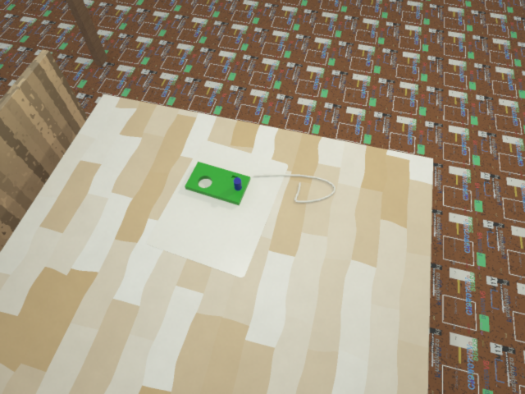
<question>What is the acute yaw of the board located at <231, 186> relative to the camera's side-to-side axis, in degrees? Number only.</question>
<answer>19</answer>
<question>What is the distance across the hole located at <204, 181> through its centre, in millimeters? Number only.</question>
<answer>34</answer>
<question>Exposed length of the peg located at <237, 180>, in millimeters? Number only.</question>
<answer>29</answer>
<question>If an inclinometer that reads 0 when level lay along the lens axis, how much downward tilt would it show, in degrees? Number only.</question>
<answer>59</answer>
